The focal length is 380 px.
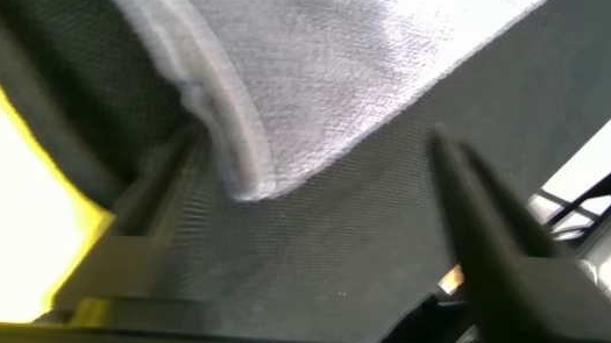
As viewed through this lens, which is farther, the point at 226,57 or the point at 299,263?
the point at 299,263

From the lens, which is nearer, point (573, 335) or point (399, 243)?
point (573, 335)

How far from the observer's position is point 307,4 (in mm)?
116

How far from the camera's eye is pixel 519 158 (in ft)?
0.83

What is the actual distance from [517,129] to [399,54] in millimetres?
132

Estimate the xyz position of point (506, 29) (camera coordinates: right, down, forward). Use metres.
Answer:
(0.100, -0.071, 0.192)

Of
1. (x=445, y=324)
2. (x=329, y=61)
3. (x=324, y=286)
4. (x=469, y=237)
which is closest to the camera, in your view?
(x=469, y=237)

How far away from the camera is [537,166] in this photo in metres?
0.27

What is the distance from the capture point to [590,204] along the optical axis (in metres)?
0.37

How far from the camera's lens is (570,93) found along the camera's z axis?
254mm

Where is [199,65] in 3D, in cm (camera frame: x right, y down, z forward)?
(-3.1, -3.1, 10.9)

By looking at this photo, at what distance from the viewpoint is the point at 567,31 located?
8.80 inches

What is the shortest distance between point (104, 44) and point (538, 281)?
0.378 feet

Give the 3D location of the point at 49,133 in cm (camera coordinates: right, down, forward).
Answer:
(-6.3, -0.9, 8.7)

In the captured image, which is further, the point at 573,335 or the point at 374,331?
the point at 374,331

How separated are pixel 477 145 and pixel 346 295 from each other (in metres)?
0.11

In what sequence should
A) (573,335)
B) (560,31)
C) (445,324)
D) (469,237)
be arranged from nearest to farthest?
(573,335)
(469,237)
(560,31)
(445,324)

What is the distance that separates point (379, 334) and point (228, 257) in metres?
0.14

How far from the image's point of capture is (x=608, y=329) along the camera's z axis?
0.07m

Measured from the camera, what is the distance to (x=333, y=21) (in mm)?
123

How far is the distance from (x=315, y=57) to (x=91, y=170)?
0.253 ft

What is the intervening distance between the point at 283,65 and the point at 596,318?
0.323 feet

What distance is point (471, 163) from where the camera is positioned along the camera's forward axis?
0.372 ft
